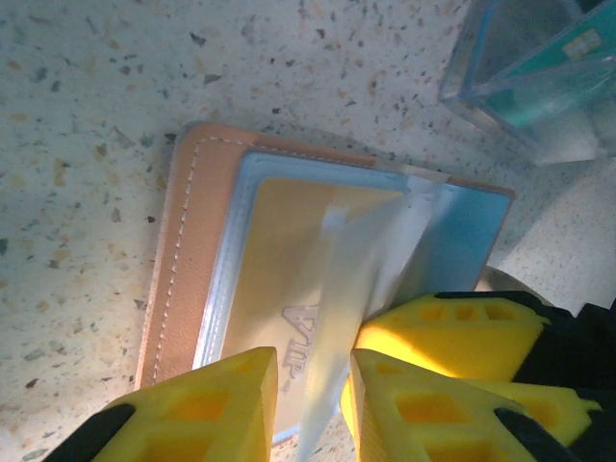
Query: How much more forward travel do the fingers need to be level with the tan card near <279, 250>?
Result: 1.7 cm
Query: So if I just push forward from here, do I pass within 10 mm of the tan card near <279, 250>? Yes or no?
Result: no
